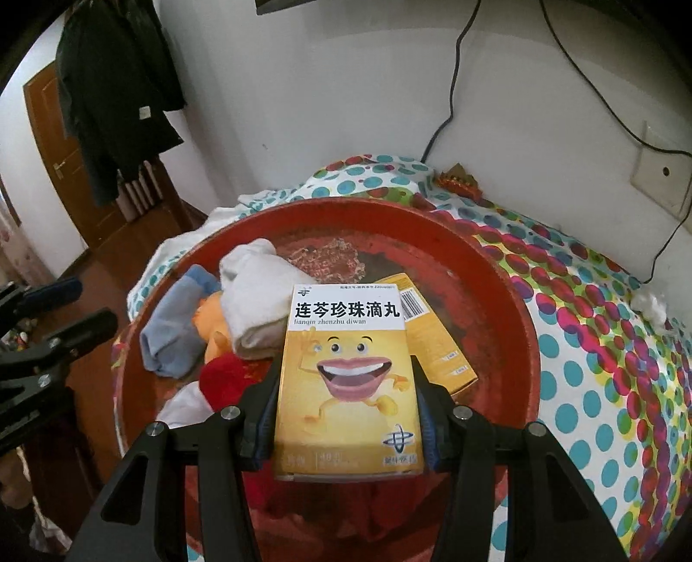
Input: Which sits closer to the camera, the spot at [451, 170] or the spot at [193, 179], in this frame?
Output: Comparing the spot at [451, 170] with the spot at [193, 179], the nearer to the camera is the spot at [451, 170].
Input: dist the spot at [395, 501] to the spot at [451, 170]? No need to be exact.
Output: As the crow flies, the spot at [395, 501] to the spot at [451, 170] is 15 inches.
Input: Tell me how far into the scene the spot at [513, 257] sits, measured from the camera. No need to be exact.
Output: In camera coordinates, the spot at [513, 257] has a depth of 10 inches.
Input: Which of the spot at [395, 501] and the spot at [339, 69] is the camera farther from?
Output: Looking at the spot at [395, 501] and the spot at [339, 69], the one further back is the spot at [339, 69].
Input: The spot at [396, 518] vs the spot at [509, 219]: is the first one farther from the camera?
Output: no
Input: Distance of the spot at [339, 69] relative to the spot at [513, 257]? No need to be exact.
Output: A string stretched from the spot at [513, 257] to the spot at [339, 69] would measure 15 inches.
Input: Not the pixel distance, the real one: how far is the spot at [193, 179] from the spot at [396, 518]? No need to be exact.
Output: Going straight from the spot at [193, 179] to the spot at [396, 518] covers 61 inches.
